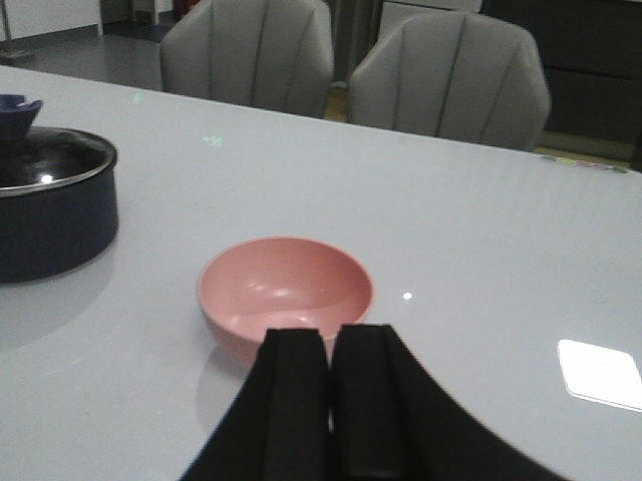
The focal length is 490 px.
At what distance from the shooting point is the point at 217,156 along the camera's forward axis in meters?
0.736

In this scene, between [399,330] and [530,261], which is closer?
[399,330]

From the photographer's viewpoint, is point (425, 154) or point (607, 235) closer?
point (607, 235)

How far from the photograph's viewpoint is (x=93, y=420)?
0.328 m

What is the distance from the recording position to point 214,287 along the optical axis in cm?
39.8

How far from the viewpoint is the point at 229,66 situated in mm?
1379

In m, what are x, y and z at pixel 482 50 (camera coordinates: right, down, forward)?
(0.405, -0.441, 1.226)

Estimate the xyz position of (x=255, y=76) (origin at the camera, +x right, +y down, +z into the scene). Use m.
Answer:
(-0.176, -0.431, 1.398)

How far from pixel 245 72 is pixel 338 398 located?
1400 millimetres

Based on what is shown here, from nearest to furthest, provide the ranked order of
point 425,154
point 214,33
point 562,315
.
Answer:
point 562,315, point 425,154, point 214,33

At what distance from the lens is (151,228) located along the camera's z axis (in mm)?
540

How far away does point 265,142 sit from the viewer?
2.641 ft

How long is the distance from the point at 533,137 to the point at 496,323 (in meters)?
0.828

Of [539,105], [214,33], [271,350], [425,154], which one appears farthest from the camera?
[214,33]

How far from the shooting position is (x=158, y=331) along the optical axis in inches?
15.96

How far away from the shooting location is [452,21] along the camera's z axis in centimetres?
125.8

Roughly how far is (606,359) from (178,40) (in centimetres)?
123.0

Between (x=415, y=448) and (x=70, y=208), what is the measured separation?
1.388 ft

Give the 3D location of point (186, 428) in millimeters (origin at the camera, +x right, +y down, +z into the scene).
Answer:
(-87, 132, 329)

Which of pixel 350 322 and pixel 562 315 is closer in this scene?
pixel 350 322

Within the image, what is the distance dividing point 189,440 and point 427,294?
0.860 ft

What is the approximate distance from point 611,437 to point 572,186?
49.3cm

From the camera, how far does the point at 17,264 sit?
1.394 ft
